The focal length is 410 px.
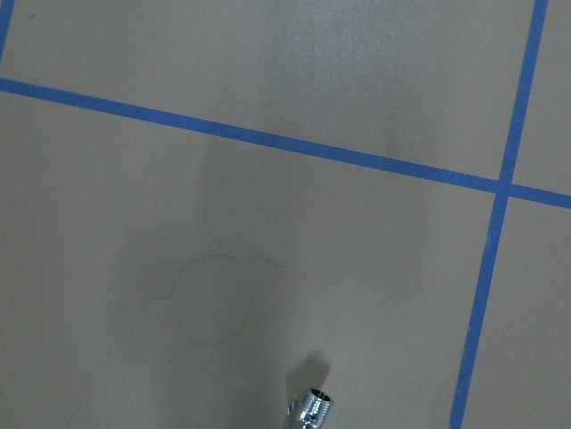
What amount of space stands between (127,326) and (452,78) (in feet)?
1.02

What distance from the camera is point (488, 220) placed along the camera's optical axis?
0.31m

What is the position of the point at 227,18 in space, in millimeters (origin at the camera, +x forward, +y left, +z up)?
(315, 45, 149)

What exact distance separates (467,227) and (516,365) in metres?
0.11

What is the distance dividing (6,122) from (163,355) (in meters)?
0.22

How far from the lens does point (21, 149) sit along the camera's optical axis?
0.32 meters

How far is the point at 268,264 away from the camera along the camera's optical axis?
31.4 centimetres

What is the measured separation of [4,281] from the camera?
0.32m

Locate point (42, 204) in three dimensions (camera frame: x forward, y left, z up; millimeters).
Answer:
(316, 187, 7)

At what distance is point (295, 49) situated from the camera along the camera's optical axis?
1.032 ft

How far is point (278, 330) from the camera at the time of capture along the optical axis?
0.31 metres

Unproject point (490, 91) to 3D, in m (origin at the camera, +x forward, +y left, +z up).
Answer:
(0.312, -0.155, 0.092)

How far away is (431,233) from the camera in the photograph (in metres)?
0.31

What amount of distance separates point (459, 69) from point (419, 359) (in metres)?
0.22

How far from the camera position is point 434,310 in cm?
31.2

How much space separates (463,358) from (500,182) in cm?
13.6

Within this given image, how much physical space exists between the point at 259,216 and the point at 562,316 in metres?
0.24

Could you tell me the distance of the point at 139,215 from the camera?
31.5cm
